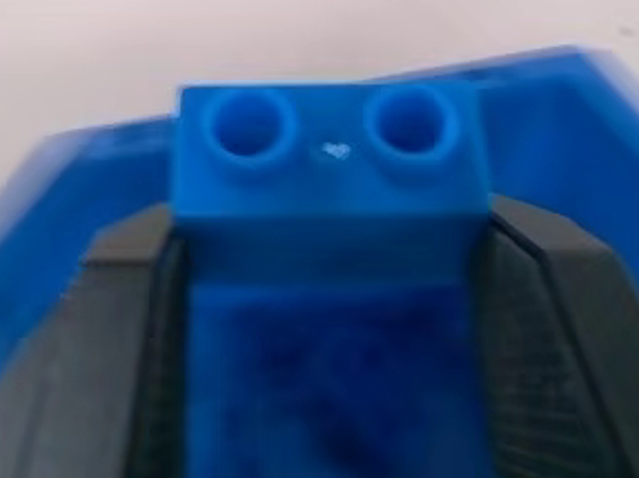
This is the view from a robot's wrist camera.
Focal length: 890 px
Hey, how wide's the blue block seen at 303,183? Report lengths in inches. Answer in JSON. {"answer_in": 1.3}
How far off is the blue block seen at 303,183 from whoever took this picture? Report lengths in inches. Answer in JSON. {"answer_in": 3.5}
